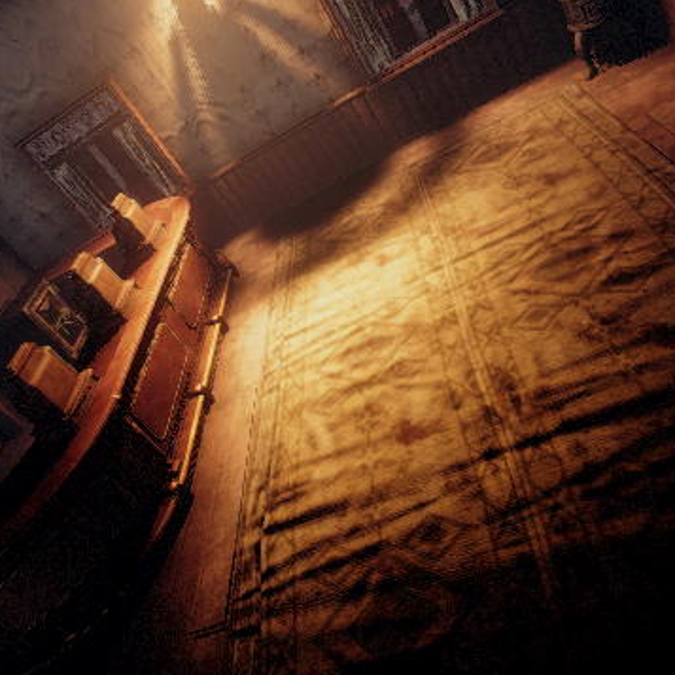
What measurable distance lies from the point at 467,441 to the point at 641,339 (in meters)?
1.11

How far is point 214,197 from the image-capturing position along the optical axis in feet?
24.3

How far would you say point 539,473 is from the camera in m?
3.29

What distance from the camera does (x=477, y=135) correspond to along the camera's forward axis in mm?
6233

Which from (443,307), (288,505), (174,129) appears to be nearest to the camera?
(288,505)

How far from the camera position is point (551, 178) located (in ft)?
16.4

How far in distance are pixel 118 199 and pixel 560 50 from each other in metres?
4.94

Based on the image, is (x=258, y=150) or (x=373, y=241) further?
(x=258, y=150)

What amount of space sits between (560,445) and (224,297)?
12.9 feet

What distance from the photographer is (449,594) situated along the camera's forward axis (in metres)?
3.09

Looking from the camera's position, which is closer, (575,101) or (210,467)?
(210,467)

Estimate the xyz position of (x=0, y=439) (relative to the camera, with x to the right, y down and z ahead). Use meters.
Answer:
(-4.04, 1.20, 7.13)

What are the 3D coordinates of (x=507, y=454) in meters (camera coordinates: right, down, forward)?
(0.91, 0.61, 3.46)

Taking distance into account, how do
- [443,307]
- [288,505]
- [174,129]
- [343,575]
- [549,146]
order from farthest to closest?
1. [174,129]
2. [549,146]
3. [443,307]
4. [288,505]
5. [343,575]

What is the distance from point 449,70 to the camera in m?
6.50

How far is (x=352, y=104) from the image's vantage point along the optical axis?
22.0 ft

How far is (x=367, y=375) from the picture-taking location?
4481 millimetres

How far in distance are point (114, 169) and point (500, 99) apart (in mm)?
4651

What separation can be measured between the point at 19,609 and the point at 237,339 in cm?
282

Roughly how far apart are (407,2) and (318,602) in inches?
223

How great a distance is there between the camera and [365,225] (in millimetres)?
6101

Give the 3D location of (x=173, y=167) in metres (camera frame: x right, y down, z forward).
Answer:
(-2.02, -2.09, 7.08)

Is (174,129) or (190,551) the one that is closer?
(190,551)
